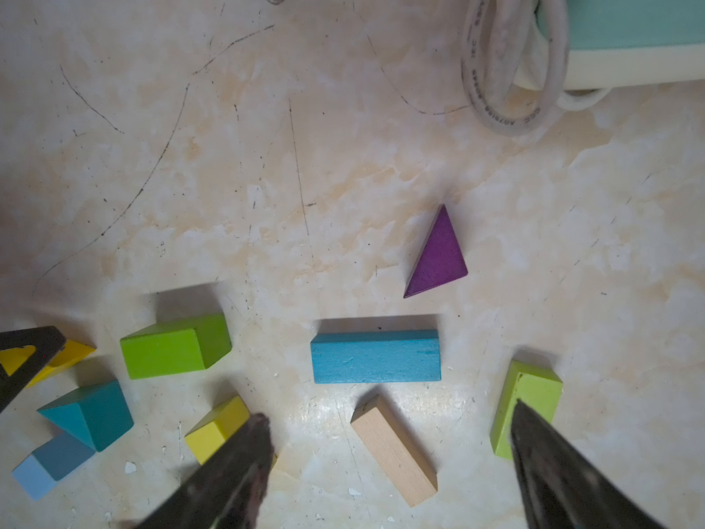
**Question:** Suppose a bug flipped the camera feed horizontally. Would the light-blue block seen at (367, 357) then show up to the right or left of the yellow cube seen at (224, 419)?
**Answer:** Left

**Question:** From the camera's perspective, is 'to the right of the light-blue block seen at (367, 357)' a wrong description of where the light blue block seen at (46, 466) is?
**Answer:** Yes

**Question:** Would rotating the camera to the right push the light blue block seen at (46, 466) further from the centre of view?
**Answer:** Yes

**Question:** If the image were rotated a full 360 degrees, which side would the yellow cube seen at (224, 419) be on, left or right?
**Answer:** Left

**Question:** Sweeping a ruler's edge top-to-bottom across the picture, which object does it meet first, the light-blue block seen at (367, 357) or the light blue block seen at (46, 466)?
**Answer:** The light-blue block

